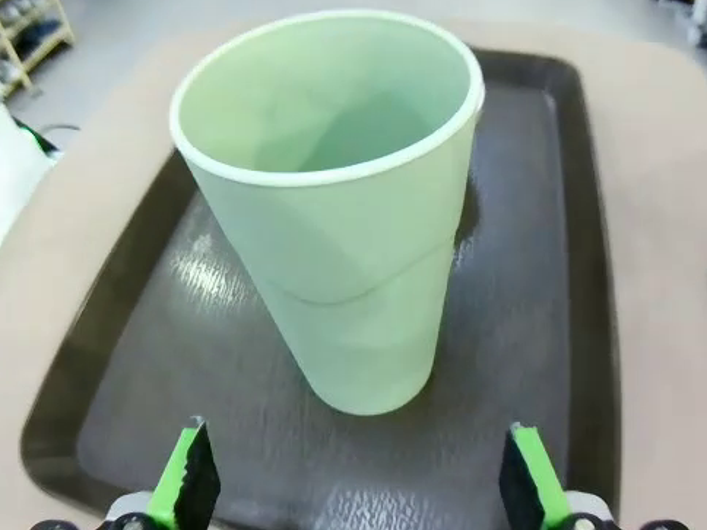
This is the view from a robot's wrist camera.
Operator: What depth would a depth sensor at the camera report for pixel (278, 197)?
Robot: 121 millimetres
Operator: So is pixel (35, 378) further from the camera than 100 millimetres, would you say? (yes/no)
Robot: yes
Operator: Is pixel (346, 377) at less than 300 millimetres from the camera? (yes/no)
Robot: yes
Operator: dist pixel (35, 378) to pixel (235, 197)?
Robot: 243 millimetres
Operator: How far is pixel (240, 491) from where the picture was taken?
Robot: 226 millimetres
Operator: Need depth of pixel (460, 135) from the camera.
Robot: 127 millimetres
Operator: Depth-wise, which is further back, pixel (301, 482) or pixel (235, 197)?
Robot: pixel (301, 482)
Operator: Can you measure pixel (301, 482) to pixel (240, 491)?
Robot: 30 millimetres
